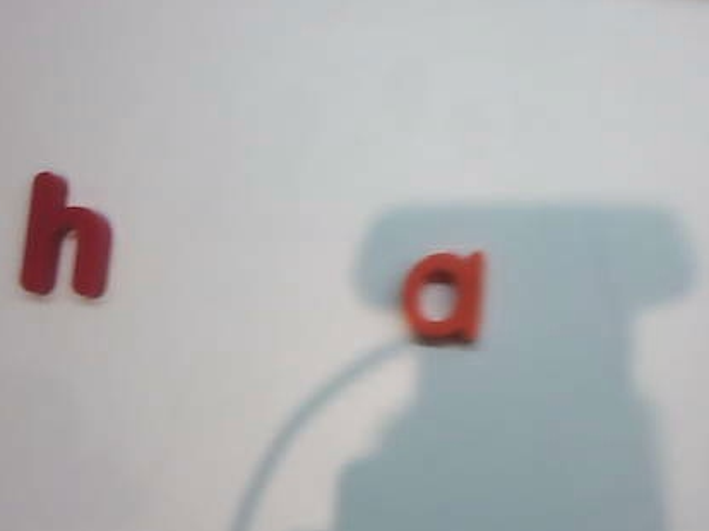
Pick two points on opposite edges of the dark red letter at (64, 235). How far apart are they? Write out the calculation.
Physical size ≈ 2.1 cm
Edges: (28, 231), (110, 242)
Size in the image = √((110 - 28)² + (242 - 231)²) = 83 px
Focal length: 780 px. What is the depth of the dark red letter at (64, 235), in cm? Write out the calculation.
Distance = focal length · physical size / size in the image = 780 · 2.1 / 83 = 19.7 cm
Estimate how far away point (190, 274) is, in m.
0.21
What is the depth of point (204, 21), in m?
0.21
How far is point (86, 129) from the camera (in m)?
0.21
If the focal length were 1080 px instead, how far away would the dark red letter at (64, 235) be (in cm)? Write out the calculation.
Distance = focal length · physical size / size in the image = 1080 · 2.1 / 83 = 27.3 cm
